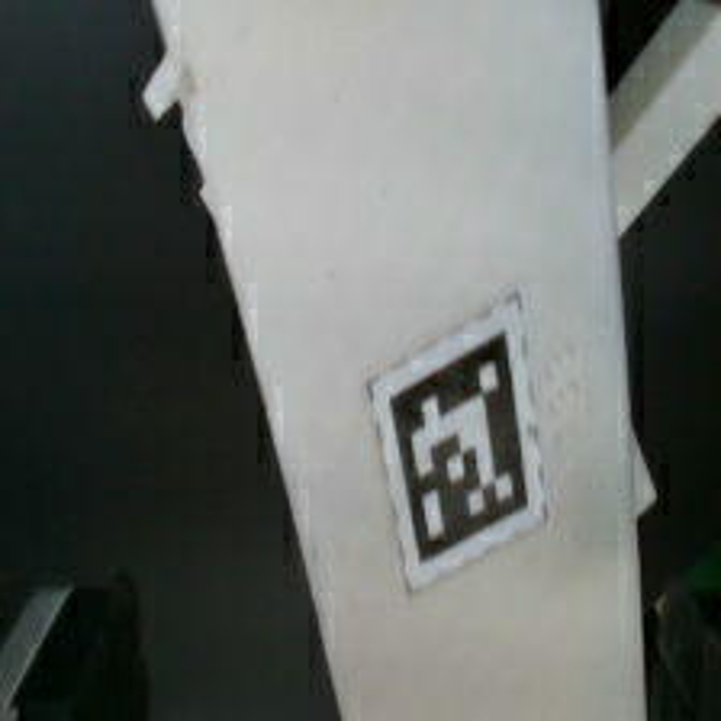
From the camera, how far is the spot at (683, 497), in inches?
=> 11.4
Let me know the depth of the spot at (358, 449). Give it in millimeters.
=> 90
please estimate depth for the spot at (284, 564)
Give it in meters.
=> 0.301
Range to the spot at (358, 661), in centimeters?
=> 10.0
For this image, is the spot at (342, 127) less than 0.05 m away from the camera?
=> Nope
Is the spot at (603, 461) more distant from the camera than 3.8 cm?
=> Yep
